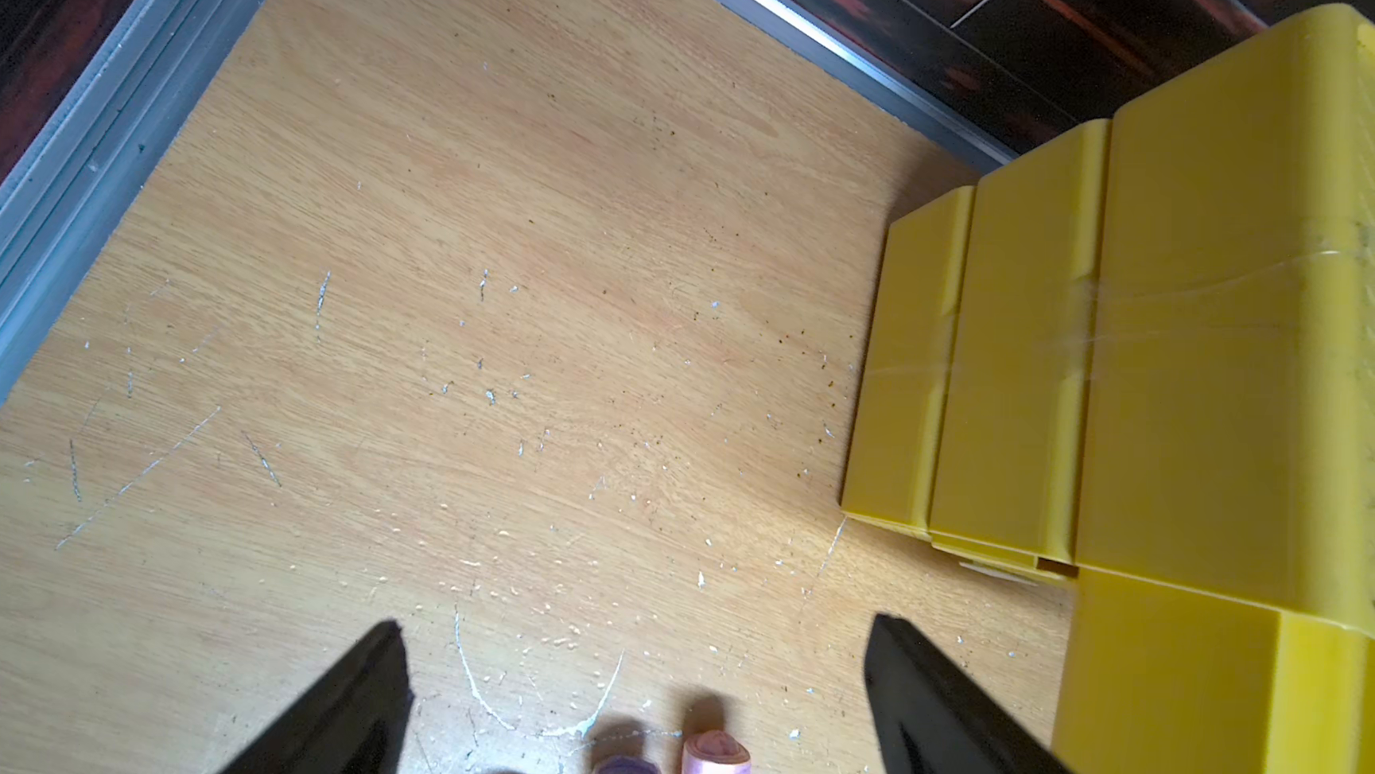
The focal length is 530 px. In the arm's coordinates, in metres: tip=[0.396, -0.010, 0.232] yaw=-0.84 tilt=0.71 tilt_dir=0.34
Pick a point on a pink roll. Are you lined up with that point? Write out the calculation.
Pink roll: pixel (715, 759)
Going straight down, the gripper lands at: (509, 509)
Gap right in the image ≈ 0.110 m
Gap up in the image ≈ -0.123 m
Image right, in the arm's axes = (cos(yaw), sin(yaw)) = (cos(-0.84), sin(-0.84)) = (0.667, -0.745)
Image up, in the arm's axes = (-sin(yaw), cos(yaw)) = (0.745, 0.667)
Move = gap right · image right + gap up · image up = 0.110 · (0.667, -0.745) + (-0.123) · (0.745, 0.667) = (-0.018, -0.164) m
Target = tip + move = (0.396, -0.010) + (-0.018, -0.164) = (0.378, -0.174) m
Length of the move = √((-0.018)² + (-0.164)²) = 0.165 m
Lined up (within 0.02 m)? 0.165 ≥ 0.02, so no
